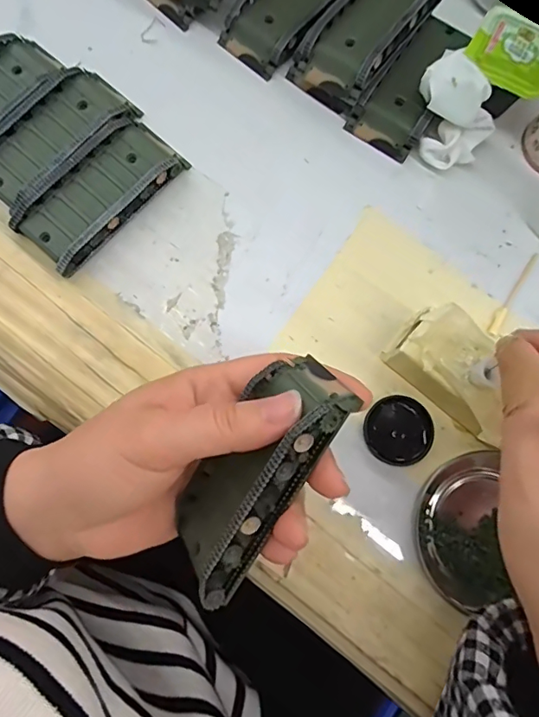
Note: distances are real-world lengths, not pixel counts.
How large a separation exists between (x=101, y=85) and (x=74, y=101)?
0.022 metres

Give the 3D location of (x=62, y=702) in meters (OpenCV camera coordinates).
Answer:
(-0.072, 0.120, 0.177)

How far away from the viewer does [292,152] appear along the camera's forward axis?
11.65 inches

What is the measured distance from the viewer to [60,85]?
10.87 inches

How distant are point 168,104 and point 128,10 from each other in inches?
2.77

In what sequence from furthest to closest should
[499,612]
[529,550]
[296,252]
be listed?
[296,252] → [499,612] → [529,550]

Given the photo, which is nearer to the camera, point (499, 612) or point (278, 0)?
point (499, 612)

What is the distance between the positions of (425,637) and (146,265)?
241 millimetres

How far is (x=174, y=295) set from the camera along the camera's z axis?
0.274 m

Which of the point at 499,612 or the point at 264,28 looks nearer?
the point at 499,612

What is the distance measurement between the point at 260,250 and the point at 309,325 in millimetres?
52

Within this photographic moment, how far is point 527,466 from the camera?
0.618ft

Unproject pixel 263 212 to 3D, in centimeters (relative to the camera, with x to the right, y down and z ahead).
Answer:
(-0.4, -8.7, 28.7)

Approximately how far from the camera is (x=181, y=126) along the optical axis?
0.297 metres

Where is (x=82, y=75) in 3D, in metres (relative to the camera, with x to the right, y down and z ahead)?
(-0.112, -0.170, 0.284)

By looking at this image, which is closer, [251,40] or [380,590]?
[380,590]

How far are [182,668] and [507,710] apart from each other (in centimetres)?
17.7

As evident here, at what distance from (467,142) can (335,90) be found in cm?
8.4

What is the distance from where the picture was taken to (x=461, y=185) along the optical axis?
0.971 feet

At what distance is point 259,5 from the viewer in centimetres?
29.5

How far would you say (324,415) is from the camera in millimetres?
176

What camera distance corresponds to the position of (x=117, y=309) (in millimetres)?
268

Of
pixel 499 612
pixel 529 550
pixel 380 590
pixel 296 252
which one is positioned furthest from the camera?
pixel 296 252
